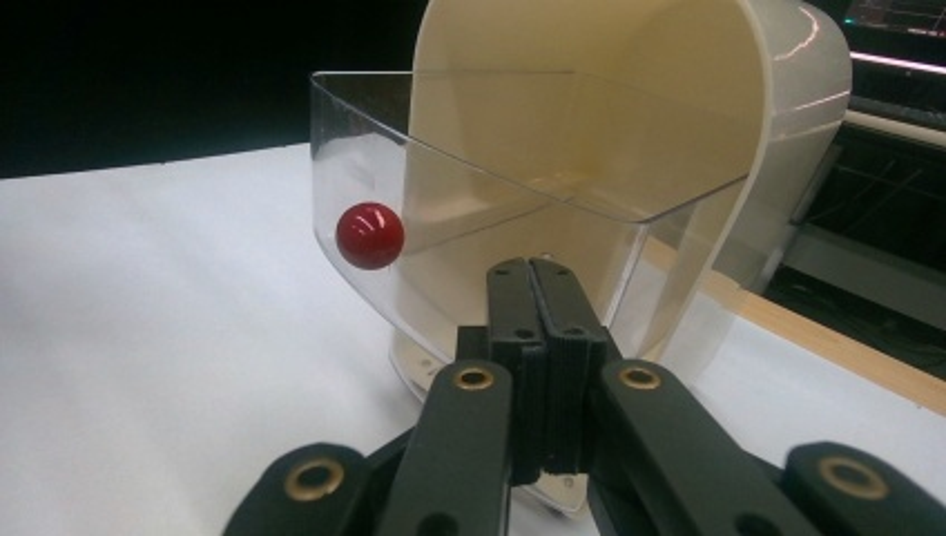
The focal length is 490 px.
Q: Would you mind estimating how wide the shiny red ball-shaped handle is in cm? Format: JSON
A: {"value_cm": 1.4}
